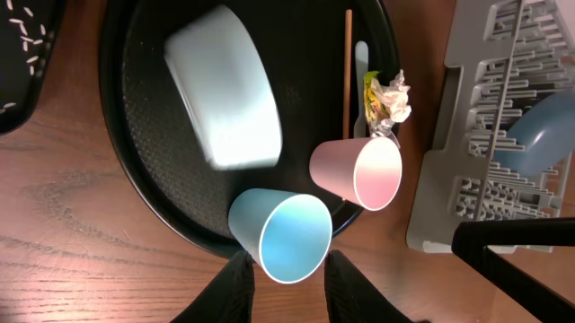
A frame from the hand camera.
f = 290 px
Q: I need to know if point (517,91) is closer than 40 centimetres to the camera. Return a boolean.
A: False
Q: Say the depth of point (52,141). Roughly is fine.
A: About 21 centimetres
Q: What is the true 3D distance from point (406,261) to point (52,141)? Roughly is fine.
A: About 52 centimetres
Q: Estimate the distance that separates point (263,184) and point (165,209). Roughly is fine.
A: About 10 centimetres
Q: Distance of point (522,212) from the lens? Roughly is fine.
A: About 74 centimetres
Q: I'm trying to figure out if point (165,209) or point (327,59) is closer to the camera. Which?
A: Point (165,209)
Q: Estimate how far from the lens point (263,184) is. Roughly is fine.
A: About 32 centimetres
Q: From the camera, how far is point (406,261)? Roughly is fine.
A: About 51 centimetres
